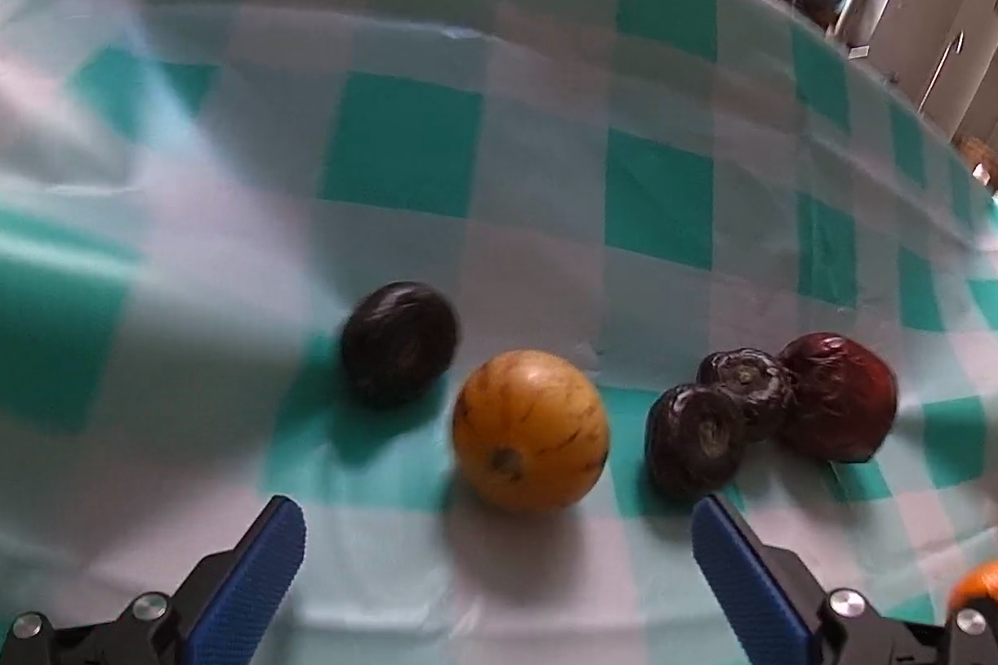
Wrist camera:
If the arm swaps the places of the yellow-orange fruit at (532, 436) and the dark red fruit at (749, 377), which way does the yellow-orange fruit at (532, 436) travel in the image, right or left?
right
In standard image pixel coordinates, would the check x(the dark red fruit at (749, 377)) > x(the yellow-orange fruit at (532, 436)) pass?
yes
